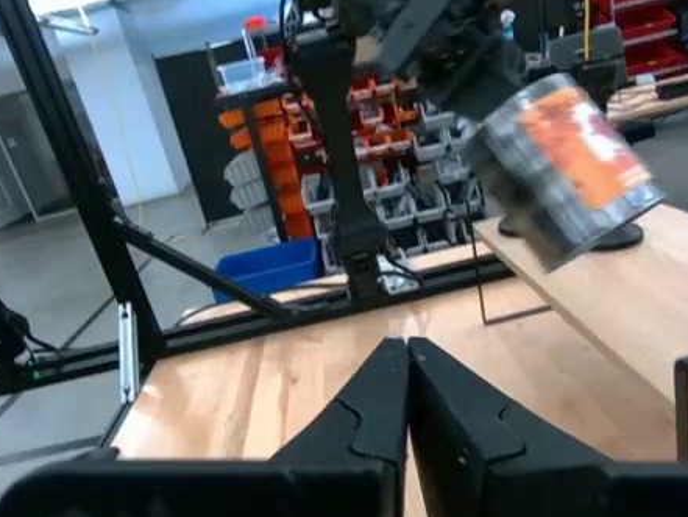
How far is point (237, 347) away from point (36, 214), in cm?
roughly 582.2 centimetres
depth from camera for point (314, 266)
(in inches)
roughly 92.6 inches
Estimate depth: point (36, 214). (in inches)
roughly 220.9 inches
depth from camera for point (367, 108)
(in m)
roughly 2.350 metres
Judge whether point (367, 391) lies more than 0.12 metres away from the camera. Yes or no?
no
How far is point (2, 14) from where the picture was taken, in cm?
roughly 64.0 centimetres
